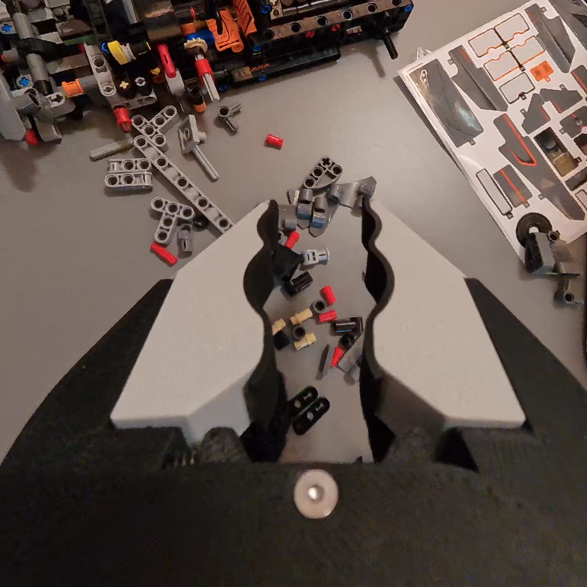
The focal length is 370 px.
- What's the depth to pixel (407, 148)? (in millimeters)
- 216 millimeters.
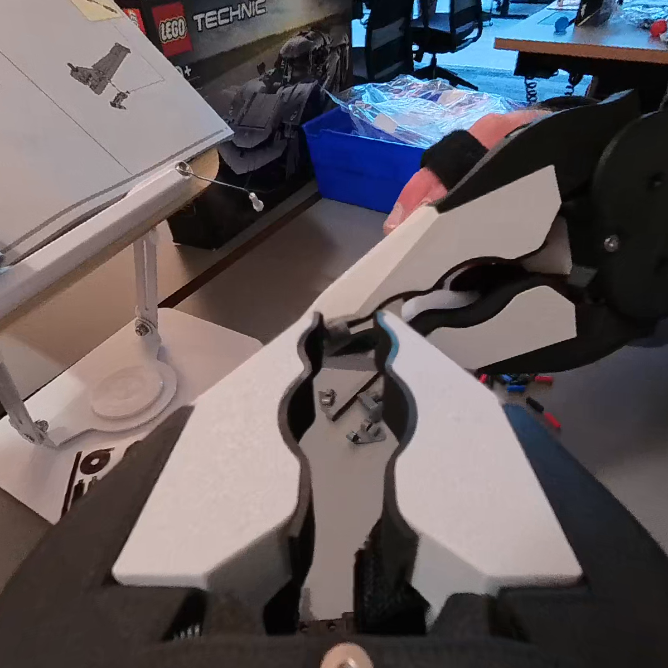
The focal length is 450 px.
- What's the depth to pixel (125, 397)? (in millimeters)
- 404 millimeters.
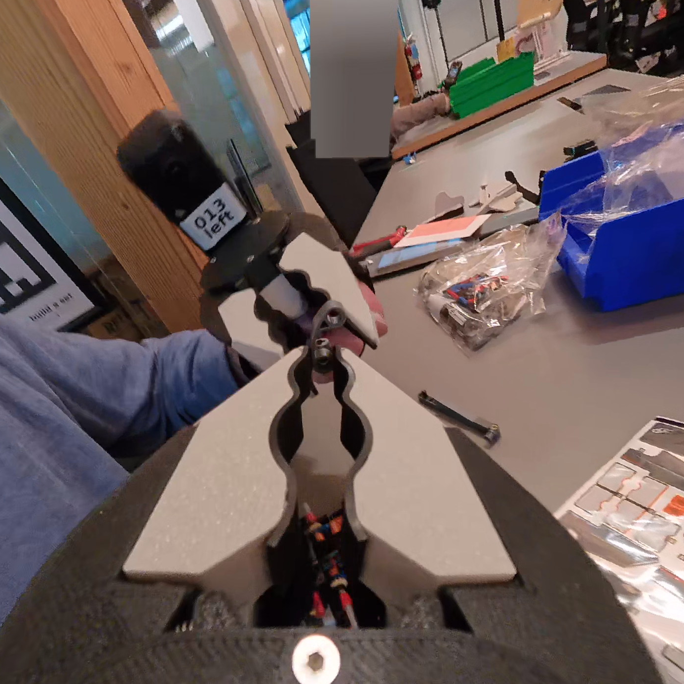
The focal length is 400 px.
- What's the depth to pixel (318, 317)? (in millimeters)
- 184 millimeters.
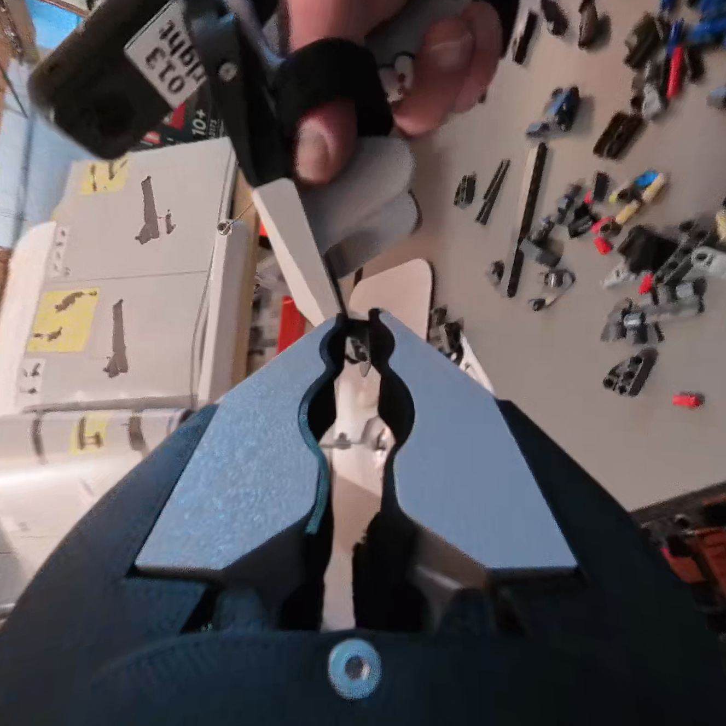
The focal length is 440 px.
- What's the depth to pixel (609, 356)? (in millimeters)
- 240 millimeters.
